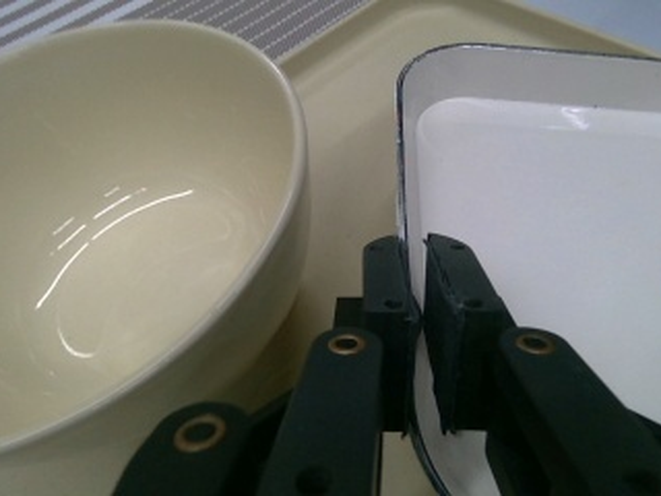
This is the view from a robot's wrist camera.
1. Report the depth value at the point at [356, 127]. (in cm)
~19.6 centimetres
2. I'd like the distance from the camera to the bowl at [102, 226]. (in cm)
~17.4 centimetres
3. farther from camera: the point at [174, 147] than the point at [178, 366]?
Yes
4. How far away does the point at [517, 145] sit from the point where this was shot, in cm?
~17.2 centimetres
